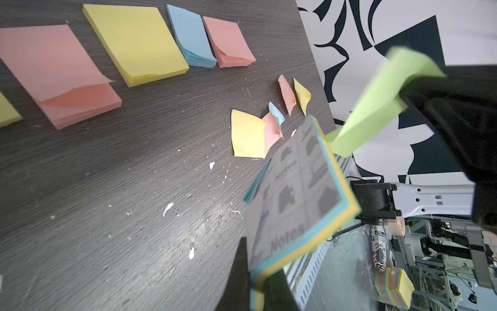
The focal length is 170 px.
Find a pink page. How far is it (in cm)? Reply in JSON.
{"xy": [287, 92], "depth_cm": 41.3}
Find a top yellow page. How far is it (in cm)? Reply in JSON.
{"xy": [132, 29], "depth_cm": 19.2}
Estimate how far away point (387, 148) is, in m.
0.63
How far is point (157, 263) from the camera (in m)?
0.18
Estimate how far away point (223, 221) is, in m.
0.24
